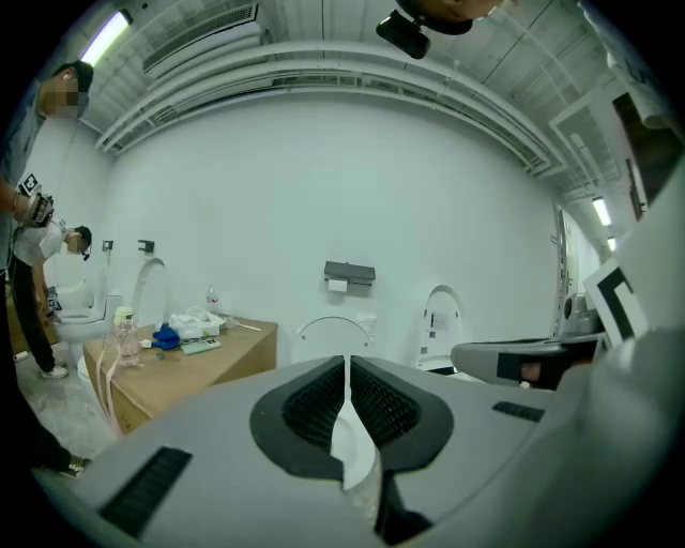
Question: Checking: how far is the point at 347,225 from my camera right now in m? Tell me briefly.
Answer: Close to 0.946 meters.

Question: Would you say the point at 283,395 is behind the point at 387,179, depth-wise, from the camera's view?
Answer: no

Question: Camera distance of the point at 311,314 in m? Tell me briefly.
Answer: Roughly 0.944 meters from the viewpoint.

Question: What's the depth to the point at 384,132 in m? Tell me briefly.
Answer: 0.966 meters from the camera.

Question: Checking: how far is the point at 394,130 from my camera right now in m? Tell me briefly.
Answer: That's 0.972 meters.

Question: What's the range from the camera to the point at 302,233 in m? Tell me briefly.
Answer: 0.932 meters.

